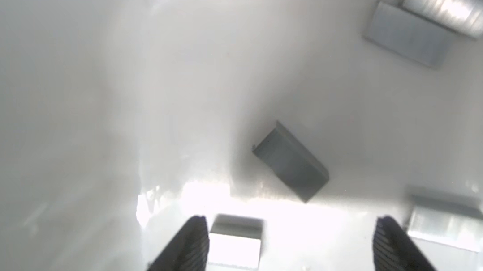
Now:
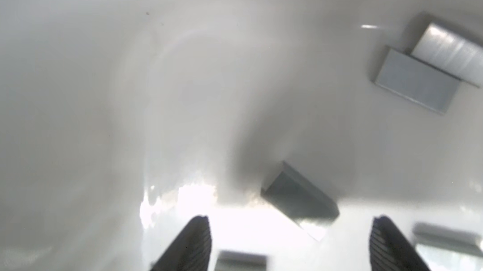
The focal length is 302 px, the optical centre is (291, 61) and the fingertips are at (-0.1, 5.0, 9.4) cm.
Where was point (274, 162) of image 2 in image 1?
[268, 123]
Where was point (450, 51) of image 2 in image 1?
[443, 1]
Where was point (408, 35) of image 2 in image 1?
out of view
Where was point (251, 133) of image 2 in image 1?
[246, 96]
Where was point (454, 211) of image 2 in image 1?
[452, 174]
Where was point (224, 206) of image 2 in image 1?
[223, 179]
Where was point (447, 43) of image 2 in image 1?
out of view
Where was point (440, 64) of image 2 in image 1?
[432, 15]
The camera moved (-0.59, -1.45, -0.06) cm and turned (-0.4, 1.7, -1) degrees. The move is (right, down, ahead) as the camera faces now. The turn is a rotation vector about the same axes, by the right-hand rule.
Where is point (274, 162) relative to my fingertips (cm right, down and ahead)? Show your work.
Match in image 1: (268, 123)
Lens distortion: small
Corrected for the turn = (268, 123) rotated by (0.4, -1.7, 1) degrees = (258, 120)
Disparity in y = 120 - 162 = -42 px
Pixels from centre = 120 - 61 = 59 px
Depth = (focal length · move down - pixels from centre · move ahead) / disparity = (302 · (-1.45) - 59 · (-0.06)) / (-42) = (-437.9 - (-3.54)) / (-42) = -434.36 / (-42) = 10.3 cm
Right of the camera ≈ -0.6 cm
Down from the camera ≈ 3.2 cm
From the fingertips = (right, down, depth) - fingertips = (-0.6, 3.2, 10.3) - (-0.1, 5.0, 9.4) = (-0.5, -1.8, 0.9) cm
Between the fingers? no
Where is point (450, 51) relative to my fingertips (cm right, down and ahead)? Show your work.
Match in image 1: (443, 1)
Lens distortion: small
Corrected for the turn = (443, 1) rotated by (0.4, -1.7, 1) degrees = (433, 2)
Disparity in y = 2 - 51 = -49 px
Pixels from centre = 2 - 61 = -59 px
Depth = (focal length · move down - pixels from centre · move ahead) / disparity = (302 · (-1.45) - (-59) · (-0.06)) / (-49) = (-437.9 - 3.54) / (-49) = -441.44 / (-49) = 9.0 cm
Right of the camera = (x - centre x) · depth / focal length = (450 - 291) · 9.0 / 302 = 4.7 cm
Down from the camera = (y - centre y) · depth / focal length = (51 - 61) · 9.0 / 302 = -0.3 cm
From the fingertips = (right, down, depth) - fingertips = (4.7, -0.3, 9.0) - (-0.1, 5.0, 9.4) = (4.8, -5.3, -0.4) cm
Between the fingers? no
